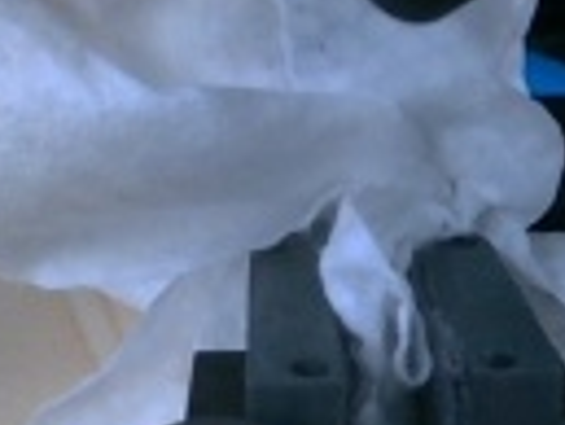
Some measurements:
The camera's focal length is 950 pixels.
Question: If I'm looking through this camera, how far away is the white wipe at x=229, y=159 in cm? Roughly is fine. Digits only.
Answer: 10

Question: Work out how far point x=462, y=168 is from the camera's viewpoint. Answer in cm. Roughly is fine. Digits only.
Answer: 9

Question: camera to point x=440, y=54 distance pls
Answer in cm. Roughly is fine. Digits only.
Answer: 9

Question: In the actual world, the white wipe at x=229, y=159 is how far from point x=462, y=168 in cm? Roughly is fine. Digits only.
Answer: 2

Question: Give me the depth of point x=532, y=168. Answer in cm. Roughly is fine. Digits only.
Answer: 9

